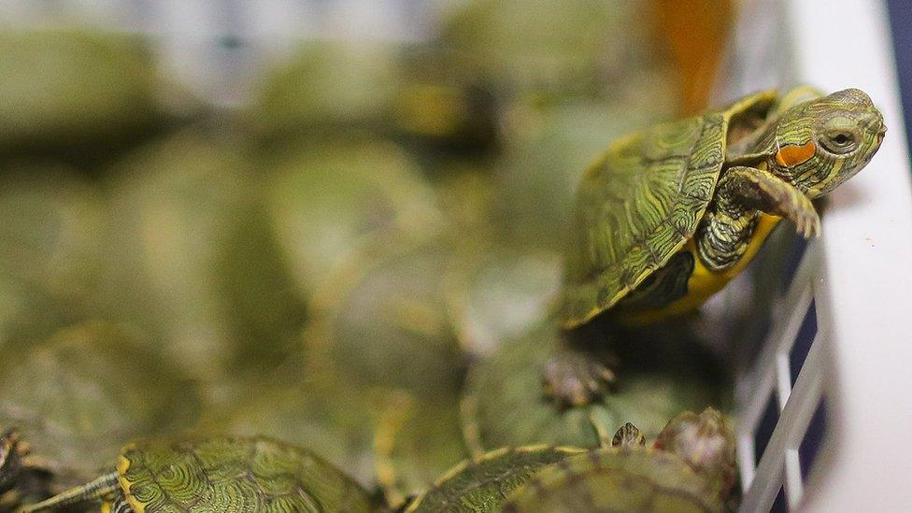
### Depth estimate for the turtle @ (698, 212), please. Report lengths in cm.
Its depth is about 19.3 centimetres.

